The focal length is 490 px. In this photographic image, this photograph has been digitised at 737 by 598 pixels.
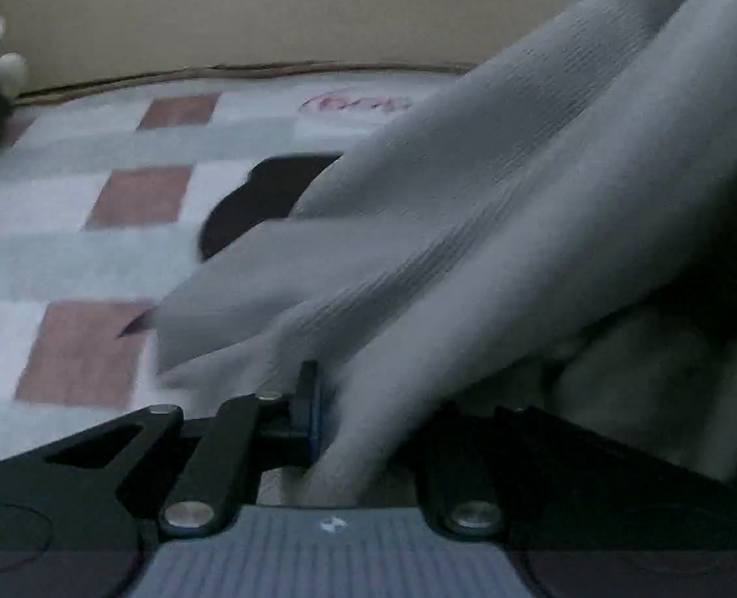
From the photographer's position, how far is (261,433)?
9.7 centimetres

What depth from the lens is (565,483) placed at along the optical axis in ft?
0.228

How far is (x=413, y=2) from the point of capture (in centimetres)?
42.6

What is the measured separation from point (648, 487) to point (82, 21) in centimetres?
54.1

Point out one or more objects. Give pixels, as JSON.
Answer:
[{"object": "grey ribbed knit garment", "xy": [521, 170]}]

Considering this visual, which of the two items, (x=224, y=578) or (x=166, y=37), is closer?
(x=224, y=578)

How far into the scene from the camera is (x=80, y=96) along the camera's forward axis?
16.89 inches

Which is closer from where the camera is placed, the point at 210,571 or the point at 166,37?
the point at 210,571

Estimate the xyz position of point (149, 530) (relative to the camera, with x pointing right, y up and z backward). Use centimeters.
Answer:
(-3.0, -3.3, -5.9)

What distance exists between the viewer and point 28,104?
0.422m

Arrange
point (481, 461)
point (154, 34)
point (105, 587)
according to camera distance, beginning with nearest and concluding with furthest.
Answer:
point (105, 587) → point (481, 461) → point (154, 34)

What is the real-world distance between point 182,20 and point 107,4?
0.269 ft

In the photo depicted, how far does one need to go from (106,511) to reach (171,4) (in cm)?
47.6

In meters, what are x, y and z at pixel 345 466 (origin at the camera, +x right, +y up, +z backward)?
(-0.004, -0.035, -0.097)

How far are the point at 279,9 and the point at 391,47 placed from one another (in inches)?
4.78

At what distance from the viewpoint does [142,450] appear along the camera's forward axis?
3.04 inches

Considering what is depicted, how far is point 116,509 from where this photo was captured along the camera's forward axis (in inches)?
2.34

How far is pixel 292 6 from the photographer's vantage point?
409mm
